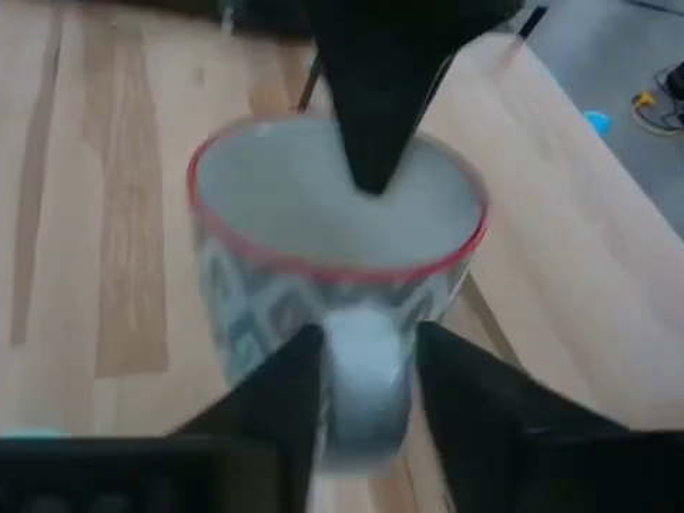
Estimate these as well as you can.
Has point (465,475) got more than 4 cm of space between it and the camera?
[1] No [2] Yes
2
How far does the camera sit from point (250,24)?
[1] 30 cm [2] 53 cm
2
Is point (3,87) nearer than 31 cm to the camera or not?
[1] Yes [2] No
2
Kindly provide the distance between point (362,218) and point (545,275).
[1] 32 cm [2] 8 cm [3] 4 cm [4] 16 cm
4
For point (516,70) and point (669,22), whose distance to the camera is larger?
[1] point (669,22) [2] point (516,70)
1
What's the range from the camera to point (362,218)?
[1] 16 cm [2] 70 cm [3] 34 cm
1
